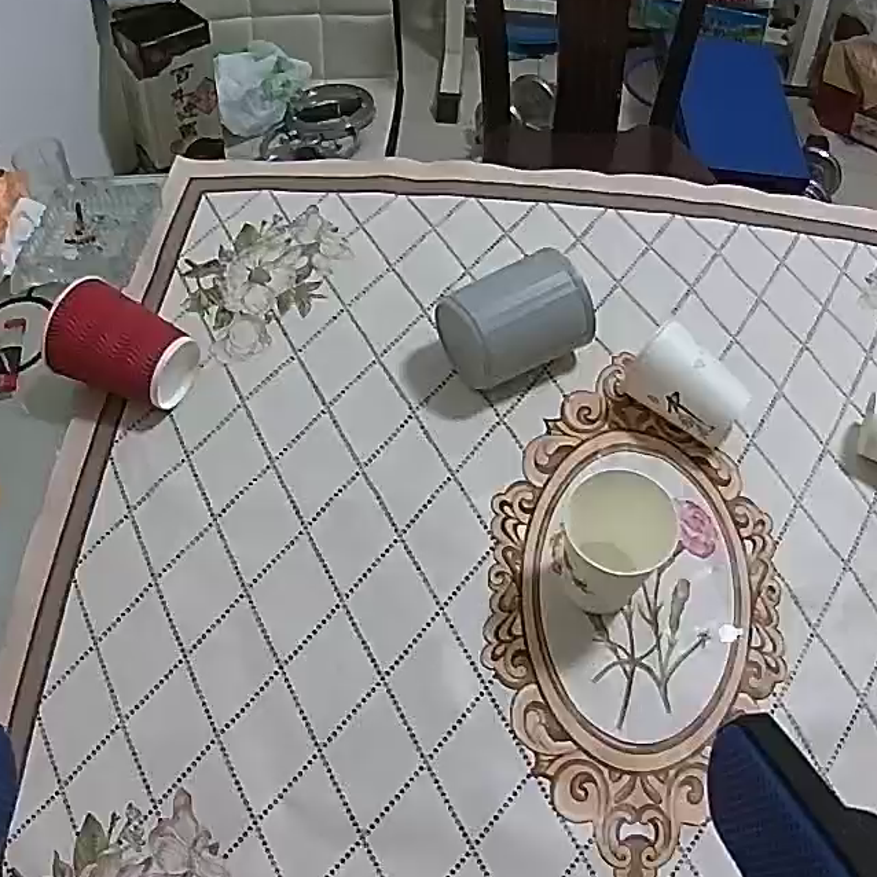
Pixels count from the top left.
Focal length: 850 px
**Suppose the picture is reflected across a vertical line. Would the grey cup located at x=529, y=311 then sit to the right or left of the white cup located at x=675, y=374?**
right

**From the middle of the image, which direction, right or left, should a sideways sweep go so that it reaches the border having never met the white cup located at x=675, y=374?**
left

